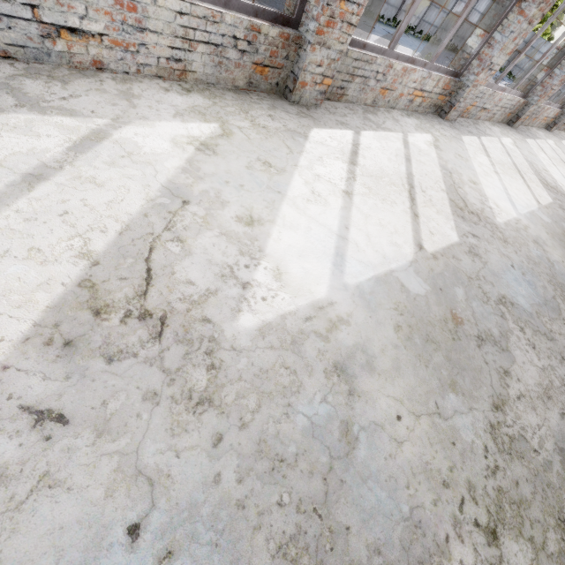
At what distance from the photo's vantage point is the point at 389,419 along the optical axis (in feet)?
5.94

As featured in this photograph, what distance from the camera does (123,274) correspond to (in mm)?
1704

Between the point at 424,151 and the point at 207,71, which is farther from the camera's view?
the point at 424,151

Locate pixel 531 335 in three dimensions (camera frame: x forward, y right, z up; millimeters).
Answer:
(2916, 2574, -551)

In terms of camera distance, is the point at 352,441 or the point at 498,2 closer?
the point at 352,441

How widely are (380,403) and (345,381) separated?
0.90ft

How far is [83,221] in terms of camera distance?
1.80 metres

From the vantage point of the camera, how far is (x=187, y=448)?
134 cm

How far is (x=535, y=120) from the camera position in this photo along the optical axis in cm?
1012

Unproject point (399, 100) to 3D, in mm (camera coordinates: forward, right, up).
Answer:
(5367, 2222, 3464)

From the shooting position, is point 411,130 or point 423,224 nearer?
point 423,224

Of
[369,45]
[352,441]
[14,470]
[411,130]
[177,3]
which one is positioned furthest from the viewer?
[411,130]

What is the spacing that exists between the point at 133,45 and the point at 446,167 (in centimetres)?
468

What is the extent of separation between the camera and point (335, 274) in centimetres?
237

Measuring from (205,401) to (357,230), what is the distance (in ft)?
6.93

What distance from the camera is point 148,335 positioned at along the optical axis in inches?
61.5

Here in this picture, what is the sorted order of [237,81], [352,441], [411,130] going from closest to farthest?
1. [352,441]
2. [237,81]
3. [411,130]

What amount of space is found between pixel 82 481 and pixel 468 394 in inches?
97.0

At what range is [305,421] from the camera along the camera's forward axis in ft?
5.29

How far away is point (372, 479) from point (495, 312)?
231 cm

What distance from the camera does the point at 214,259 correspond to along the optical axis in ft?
6.57

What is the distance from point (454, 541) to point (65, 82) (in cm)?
435

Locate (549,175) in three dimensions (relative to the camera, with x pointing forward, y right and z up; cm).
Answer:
(720, 680, 273)
